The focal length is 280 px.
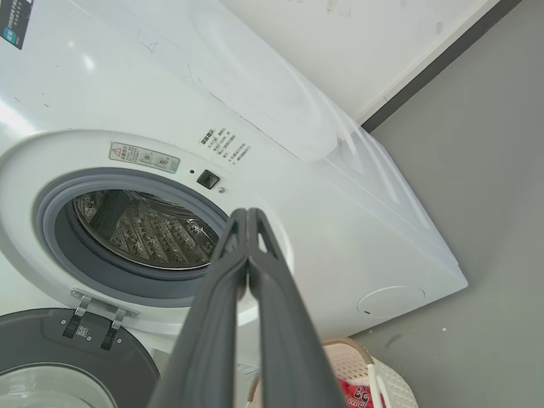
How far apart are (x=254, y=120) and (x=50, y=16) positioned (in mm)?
204

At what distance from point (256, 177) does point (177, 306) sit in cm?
38.6

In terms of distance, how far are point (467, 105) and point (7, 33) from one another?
0.874 metres

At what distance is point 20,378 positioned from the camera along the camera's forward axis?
0.428m

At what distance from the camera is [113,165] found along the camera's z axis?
1.101 ft

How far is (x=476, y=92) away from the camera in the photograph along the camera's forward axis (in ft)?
2.345

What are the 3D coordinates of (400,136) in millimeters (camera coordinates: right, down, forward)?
(372, -197, 850)

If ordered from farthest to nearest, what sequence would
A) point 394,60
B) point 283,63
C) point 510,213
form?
point 394,60
point 283,63
point 510,213

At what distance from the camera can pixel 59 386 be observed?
458 millimetres

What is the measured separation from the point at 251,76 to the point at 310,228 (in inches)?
9.19

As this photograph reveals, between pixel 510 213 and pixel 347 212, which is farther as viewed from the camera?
pixel 510 213

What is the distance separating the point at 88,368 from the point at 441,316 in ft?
2.187

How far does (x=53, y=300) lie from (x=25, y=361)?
0.377ft

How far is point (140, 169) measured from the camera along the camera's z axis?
0.343m

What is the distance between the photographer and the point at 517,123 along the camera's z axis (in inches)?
23.50

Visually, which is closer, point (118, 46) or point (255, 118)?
point (118, 46)

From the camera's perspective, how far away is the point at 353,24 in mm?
759

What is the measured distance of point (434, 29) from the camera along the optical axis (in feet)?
2.529

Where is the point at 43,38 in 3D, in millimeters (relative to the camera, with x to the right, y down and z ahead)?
(-204, -149, 223)

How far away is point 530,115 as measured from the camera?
0.585 metres

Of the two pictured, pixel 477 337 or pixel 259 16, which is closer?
pixel 477 337

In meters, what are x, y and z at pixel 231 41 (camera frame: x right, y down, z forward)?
(-0.067, -0.269, 0.451)

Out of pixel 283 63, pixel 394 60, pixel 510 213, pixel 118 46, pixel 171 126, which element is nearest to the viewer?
pixel 118 46
